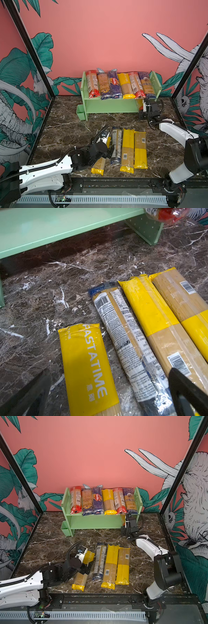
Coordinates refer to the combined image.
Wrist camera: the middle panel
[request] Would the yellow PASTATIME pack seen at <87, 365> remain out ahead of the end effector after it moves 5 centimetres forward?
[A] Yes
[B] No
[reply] [A]
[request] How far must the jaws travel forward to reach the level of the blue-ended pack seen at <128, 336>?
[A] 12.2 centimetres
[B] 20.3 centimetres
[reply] [A]
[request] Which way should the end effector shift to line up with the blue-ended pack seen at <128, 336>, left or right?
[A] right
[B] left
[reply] [A]
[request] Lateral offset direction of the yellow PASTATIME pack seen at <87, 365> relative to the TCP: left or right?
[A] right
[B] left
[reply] [B]
